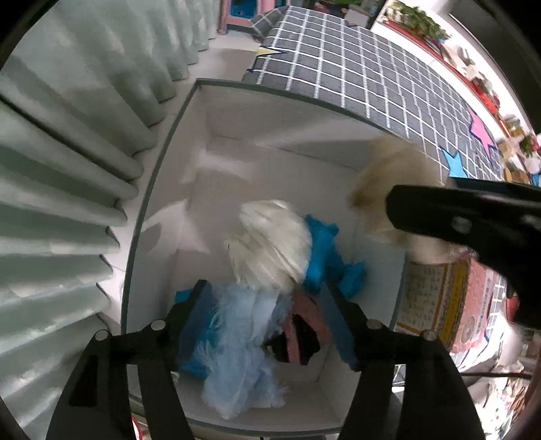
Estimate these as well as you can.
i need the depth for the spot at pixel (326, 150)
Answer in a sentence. The spot at pixel (326, 150) appears at a camera distance of 21.5cm.
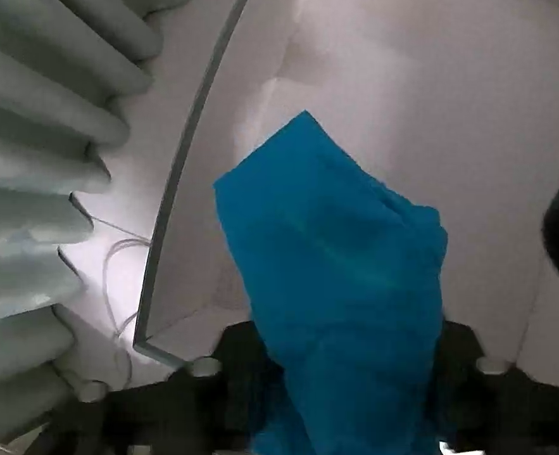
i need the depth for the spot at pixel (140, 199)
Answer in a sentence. The spot at pixel (140, 199) appears at a camera distance of 85.4cm.
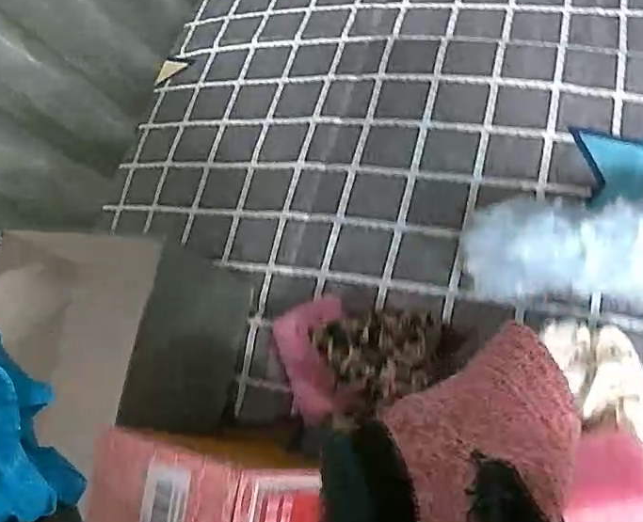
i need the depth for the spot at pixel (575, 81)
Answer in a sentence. The spot at pixel (575, 81) appears at a camera distance of 35.9cm.
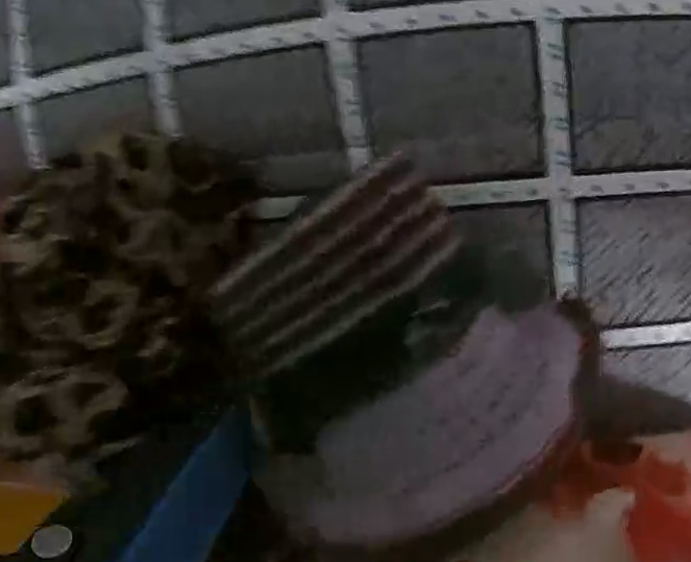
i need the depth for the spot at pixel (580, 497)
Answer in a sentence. The spot at pixel (580, 497) appears at a camera distance of 13.6cm.
